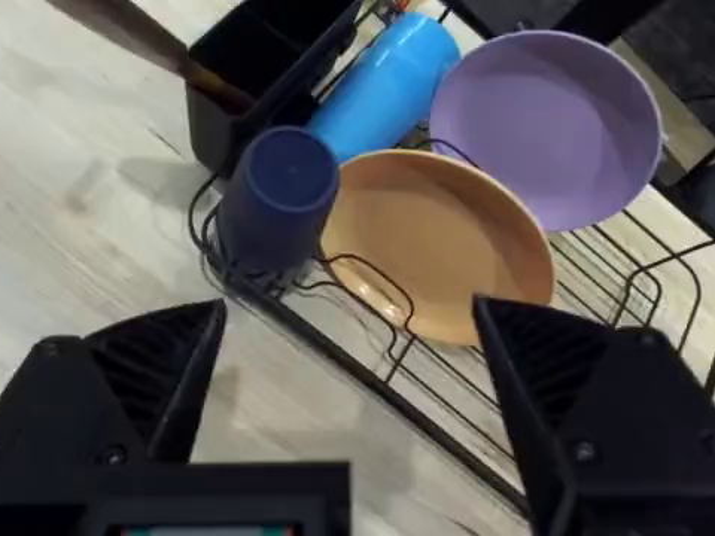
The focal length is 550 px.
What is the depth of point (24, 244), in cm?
39.0
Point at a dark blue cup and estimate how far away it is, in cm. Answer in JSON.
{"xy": [277, 201], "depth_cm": 28.6}
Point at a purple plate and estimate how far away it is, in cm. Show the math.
Position in the image: (545, 110)
Edge pixels: (471, 53), (640, 190)
Apparent size = √((640 - 471)² + (190 - 53)²) = 218 px
True size ≈ 16.6 cm
Distance = focal length · true size / apparent size = 550 · 16.6 / 218 = 41.9 cm
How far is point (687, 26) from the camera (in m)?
2.144
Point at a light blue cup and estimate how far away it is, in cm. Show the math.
Position in the image: (376, 104)
Edge pixels: (357, 61), (417, 121)
Apparent size = √((417 - 357)² + (121 - 61)²) = 85 px
True size ≈ 6.6 cm
Distance = focal length · true size / apparent size = 550 · 6.6 / 85 = 42.7 cm
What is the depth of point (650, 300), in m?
0.557
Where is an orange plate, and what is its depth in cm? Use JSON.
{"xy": [426, 218], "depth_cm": 37.9}
